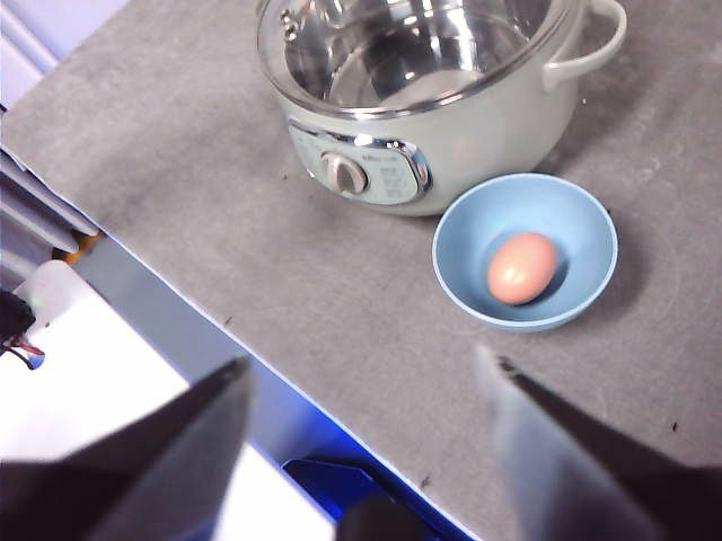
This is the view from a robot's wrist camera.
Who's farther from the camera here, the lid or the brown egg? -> the lid
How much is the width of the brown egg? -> 0.057 m
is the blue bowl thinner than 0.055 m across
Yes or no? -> no
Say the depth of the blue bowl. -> 0.367 m
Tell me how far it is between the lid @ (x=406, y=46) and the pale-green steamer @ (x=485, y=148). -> 0.195 m
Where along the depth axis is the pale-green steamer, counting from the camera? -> 0.361 m
